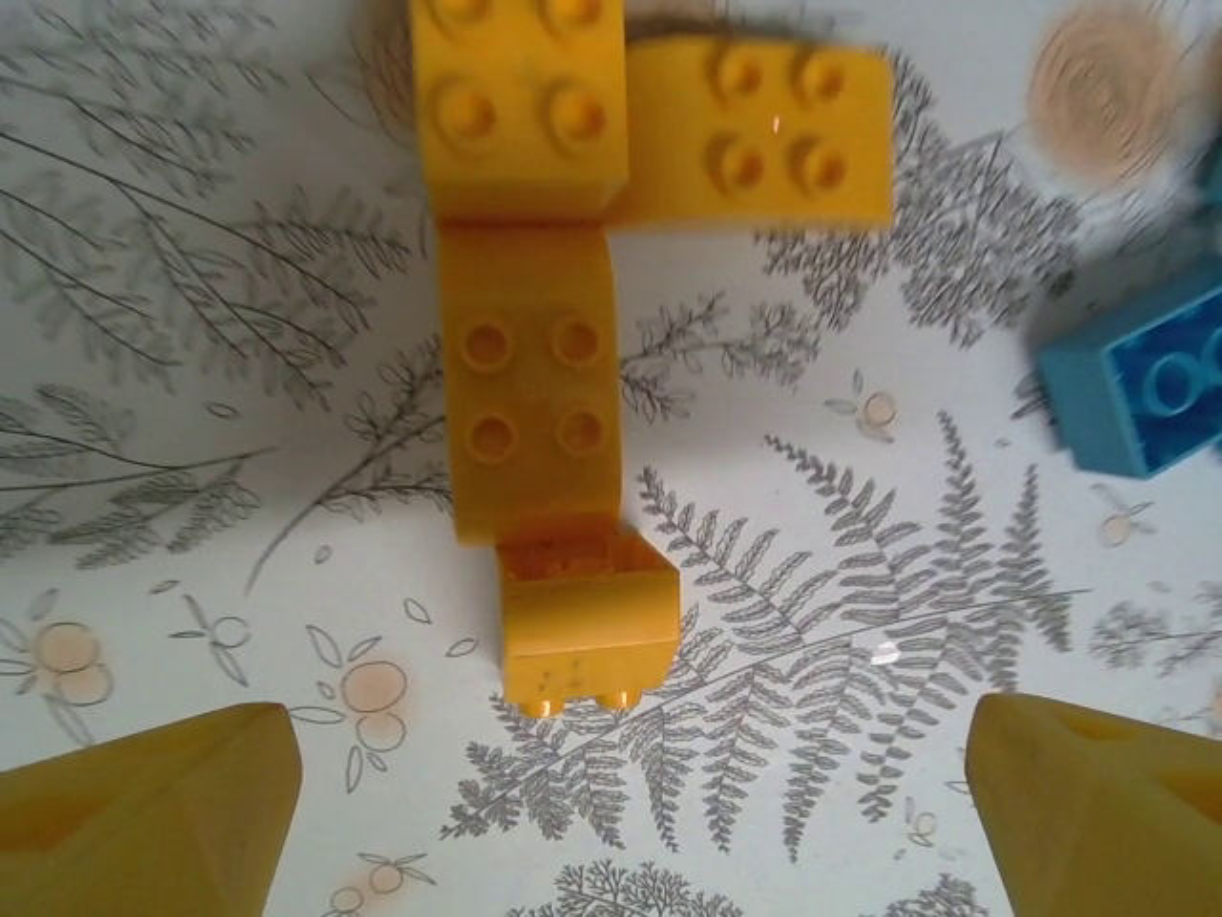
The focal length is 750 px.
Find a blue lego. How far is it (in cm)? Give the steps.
Pixel: (1135, 377)
Endpoints: (1122, 307), (1189, 453)
Size in the image = sqrt((1189 - 1122)^2 + (453 - 307)^2) = 161 px
Physical size ≈ 3.5 cm
Distance = focal length * physical size / size in the image = 750 * 3.5 / 161 = 16.3 cm
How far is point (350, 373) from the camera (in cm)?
14.7
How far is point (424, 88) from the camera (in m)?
0.108
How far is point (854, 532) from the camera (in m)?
0.172
